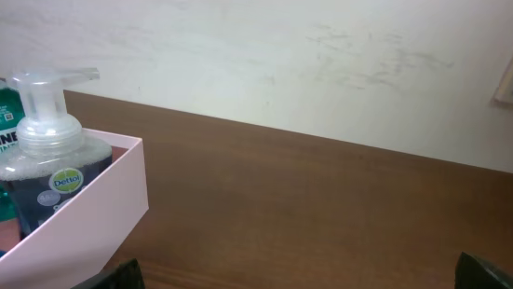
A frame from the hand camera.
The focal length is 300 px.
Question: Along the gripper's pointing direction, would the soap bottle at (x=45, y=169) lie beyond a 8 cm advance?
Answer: yes

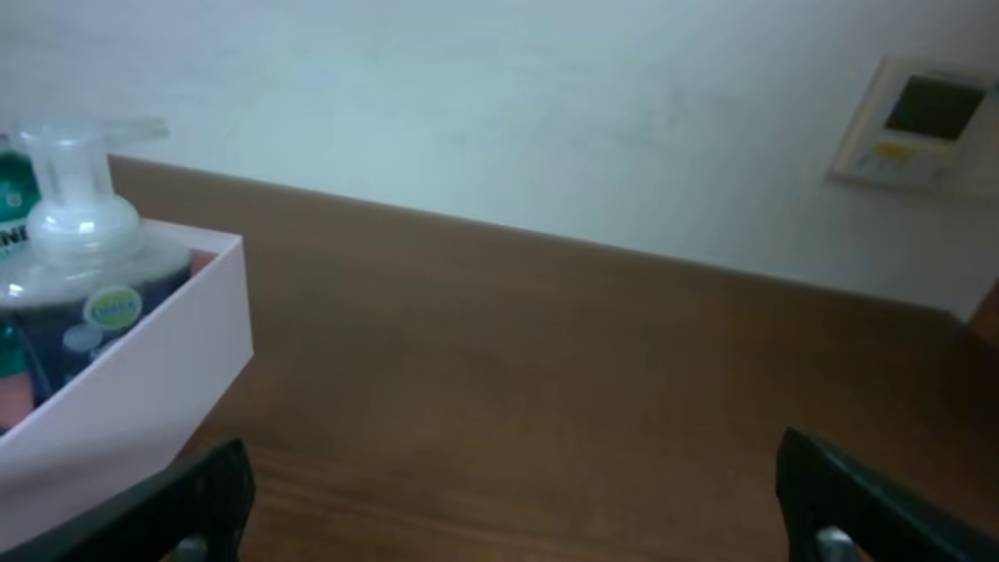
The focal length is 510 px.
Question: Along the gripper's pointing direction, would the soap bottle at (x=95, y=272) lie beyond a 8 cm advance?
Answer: yes

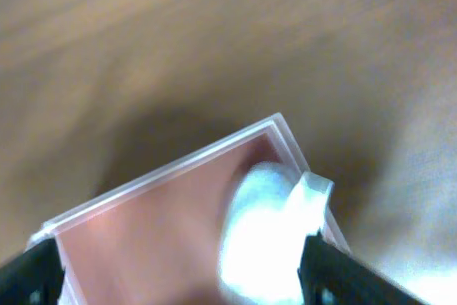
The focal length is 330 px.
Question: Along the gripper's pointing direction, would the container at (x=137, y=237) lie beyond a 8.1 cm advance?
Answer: yes

